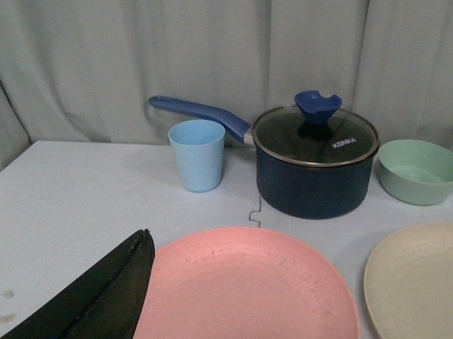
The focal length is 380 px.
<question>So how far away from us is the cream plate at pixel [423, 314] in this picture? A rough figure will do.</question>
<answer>15 inches.</answer>
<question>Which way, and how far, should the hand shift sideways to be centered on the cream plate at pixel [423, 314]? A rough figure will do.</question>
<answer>Right by 6 inches.</answer>
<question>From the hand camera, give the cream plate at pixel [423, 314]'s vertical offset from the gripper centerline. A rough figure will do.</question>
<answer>Down by 10 inches.</answer>
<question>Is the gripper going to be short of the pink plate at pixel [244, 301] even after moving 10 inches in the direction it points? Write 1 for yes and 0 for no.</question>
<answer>0</answer>
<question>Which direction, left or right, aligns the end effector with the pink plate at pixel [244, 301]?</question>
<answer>Left.</answer>
